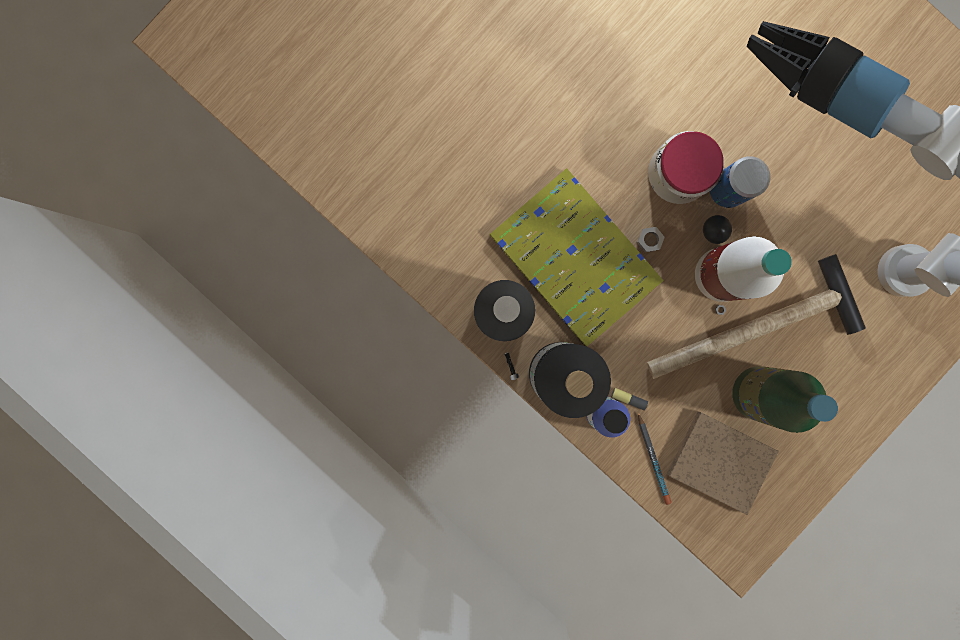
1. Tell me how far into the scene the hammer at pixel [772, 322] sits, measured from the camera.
roughly 1.57 meters
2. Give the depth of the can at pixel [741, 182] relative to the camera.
roughly 1.46 meters
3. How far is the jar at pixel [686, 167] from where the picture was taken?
roughly 1.49 meters
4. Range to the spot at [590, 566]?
roughly 2.31 meters
